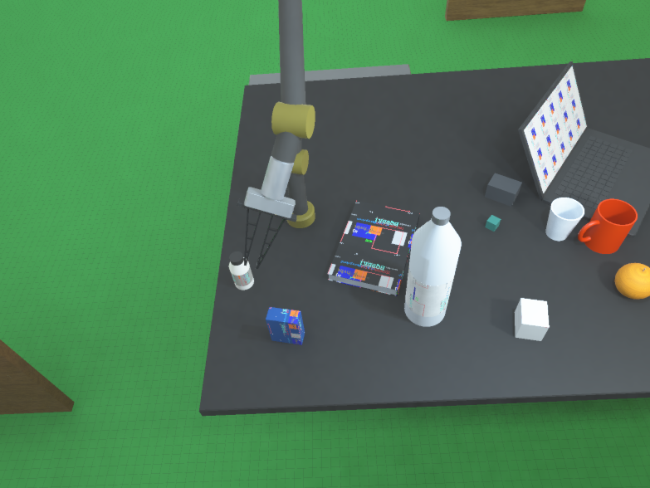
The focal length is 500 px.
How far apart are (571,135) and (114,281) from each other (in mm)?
1841

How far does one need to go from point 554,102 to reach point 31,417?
199.4 cm

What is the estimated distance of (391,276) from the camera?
3.695ft

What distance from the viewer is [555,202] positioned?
1.160 meters

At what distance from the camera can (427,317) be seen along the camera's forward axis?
1.040 metres

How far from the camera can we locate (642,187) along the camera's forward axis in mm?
1261

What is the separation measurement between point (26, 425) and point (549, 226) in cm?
185.3

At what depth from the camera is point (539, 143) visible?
1.226 meters

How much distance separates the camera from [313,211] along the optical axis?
1.255 m

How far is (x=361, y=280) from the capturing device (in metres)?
1.126

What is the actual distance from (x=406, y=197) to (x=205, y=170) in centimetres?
155.8

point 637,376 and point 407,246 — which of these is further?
point 407,246

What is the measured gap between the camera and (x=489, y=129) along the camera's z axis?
4.781 ft

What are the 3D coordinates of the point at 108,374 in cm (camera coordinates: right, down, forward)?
(-82.4, 49.8, 191.2)

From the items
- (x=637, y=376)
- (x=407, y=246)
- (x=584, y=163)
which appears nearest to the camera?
(x=637, y=376)

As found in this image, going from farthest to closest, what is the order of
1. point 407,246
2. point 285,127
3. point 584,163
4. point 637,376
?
point 584,163 > point 407,246 > point 637,376 > point 285,127

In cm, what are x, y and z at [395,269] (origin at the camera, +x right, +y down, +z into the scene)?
(16.0, 5.7, 113.8)

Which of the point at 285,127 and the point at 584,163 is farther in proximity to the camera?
the point at 584,163

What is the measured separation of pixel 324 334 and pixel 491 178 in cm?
62.9

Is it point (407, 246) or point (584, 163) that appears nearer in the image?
point (407, 246)

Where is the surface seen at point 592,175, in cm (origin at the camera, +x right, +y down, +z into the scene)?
(69.0, -17.7, 129.9)

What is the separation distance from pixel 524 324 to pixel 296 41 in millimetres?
689

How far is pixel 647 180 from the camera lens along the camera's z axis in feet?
4.186
